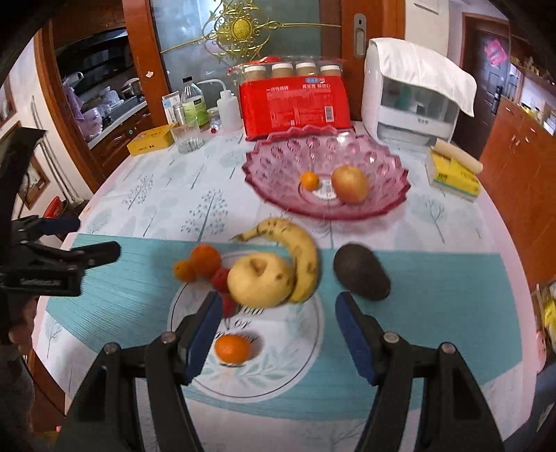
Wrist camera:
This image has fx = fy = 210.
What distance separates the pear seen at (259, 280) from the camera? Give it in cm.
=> 21.8 cm
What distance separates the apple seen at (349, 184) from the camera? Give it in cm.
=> 30.4 cm
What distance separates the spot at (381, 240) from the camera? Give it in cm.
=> 30.3 cm
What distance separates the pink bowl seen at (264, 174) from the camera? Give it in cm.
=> 35.3 cm
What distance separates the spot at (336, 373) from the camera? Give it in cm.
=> 19.9 cm
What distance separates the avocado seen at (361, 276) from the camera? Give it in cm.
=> 22.4 cm
